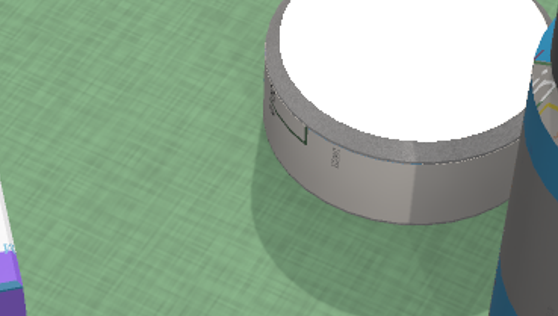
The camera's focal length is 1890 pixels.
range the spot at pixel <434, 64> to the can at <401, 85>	1.3 centimeters
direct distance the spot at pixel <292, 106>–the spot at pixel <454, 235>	5.9 centimeters
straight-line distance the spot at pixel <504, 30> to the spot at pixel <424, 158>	5.2 centimeters
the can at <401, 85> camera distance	52.9 centimeters
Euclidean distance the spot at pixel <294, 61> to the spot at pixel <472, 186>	6.1 centimeters
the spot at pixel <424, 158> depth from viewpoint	51.6 centimeters
